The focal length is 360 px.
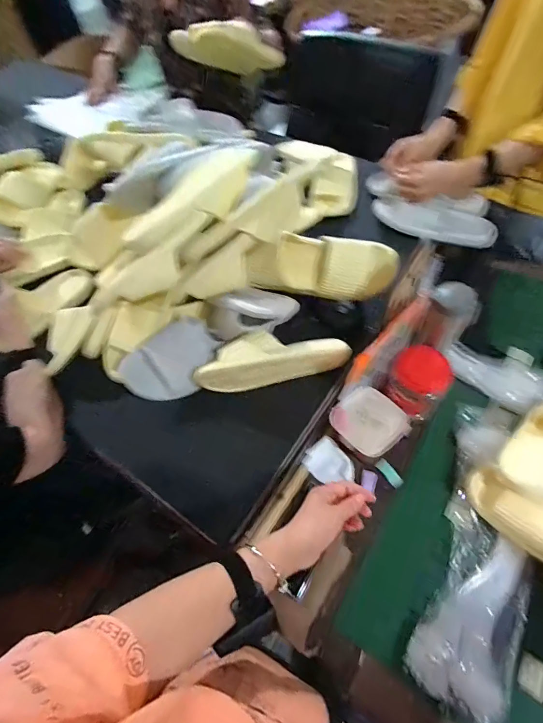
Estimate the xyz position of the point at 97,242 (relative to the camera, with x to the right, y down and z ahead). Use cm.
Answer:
(-35.8, -24.6, 75.1)

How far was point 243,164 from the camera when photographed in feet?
1.854

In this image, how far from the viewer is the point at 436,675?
476 mm

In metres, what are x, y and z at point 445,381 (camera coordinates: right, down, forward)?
(0.299, 0.034, 0.626)

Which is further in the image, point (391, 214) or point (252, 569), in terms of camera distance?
point (391, 214)

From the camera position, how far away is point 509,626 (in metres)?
0.509

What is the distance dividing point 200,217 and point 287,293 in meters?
0.204

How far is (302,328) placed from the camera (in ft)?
2.552

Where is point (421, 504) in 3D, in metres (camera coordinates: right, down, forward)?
(0.280, 0.268, 0.681)

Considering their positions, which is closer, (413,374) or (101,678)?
(101,678)

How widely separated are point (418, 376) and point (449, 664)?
409 mm

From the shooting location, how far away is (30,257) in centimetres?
79.5

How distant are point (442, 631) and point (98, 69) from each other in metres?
1.843

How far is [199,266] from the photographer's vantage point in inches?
23.26

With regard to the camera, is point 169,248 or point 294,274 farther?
point 294,274

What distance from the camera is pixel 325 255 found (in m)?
0.644

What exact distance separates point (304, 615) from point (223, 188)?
2.182 feet

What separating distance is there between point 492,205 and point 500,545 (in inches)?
28.60

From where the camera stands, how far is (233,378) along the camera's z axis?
0.590 meters

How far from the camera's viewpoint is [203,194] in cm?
55.2

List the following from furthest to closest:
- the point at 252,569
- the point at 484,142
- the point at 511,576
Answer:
the point at 484,142, the point at 511,576, the point at 252,569

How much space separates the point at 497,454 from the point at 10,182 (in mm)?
1267

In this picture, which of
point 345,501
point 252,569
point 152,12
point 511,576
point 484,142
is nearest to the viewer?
point 252,569
